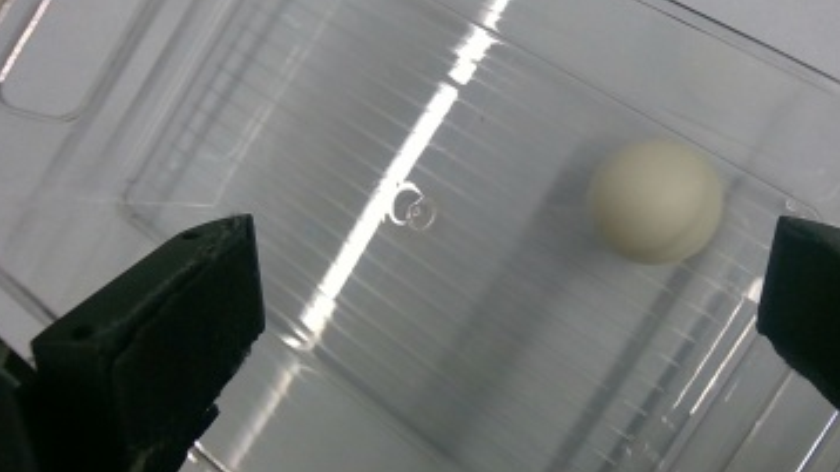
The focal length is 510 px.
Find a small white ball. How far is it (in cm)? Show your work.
Position in the image: (653, 200)
Opposite edges: (600, 236), (711, 170)
Size in pixels = sqrt((711 - 600)^2 + (236 - 170)^2) = 129 px
Physical size ≈ 4.7 cm
Distance from the camera = focal length * physical size / size in pixels = 510 * 4.7 / 129 = 18.6 cm
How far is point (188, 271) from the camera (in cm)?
6.9
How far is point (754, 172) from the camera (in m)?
0.186
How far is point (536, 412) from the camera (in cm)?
19.4
